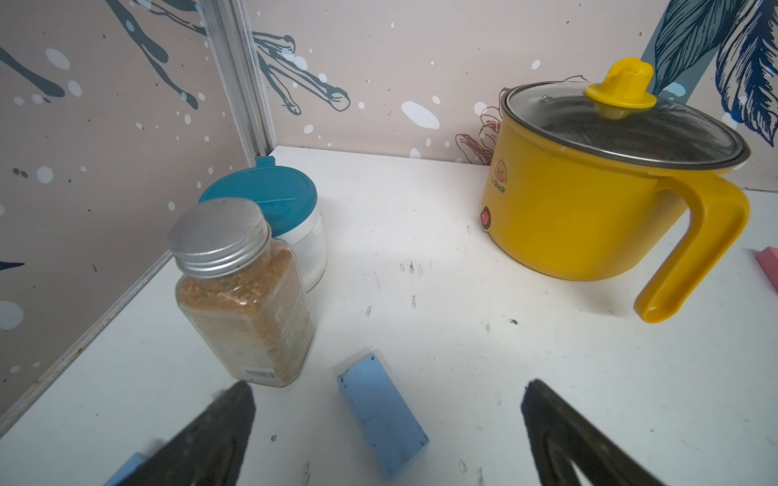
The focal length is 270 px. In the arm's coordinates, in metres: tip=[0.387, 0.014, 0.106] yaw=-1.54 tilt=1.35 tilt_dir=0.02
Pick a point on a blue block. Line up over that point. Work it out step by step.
Blue block: pixel (395, 436)
Going straight down, the gripper lands at: (382, 461)
Offset right in the picture: about 0.007 m
Offset up in the picture: about 0.011 m
Picture right, in the arm's axes = (cos(yaw), sin(yaw)) = (cos(-1.54), sin(-1.54)) = (0.031, -1.000)
Picture up, in the arm's axes = (-sin(yaw), cos(yaw)) = (1.000, 0.031)
Move = offset right * picture right + offset up * picture up = 0.007 * (0.031, -1.000) + 0.011 * (1.000, 0.031) = (0.011, -0.007) m
Goal = tip + move = (0.387, 0.014) + (0.011, -0.007) = (0.398, 0.007) m
Length of the move = sqrt(0.011^2 + (-0.007)^2) = 0.013 m
Lined up before moving (within 0.02 m)? 0.013 < 0.02, so yes
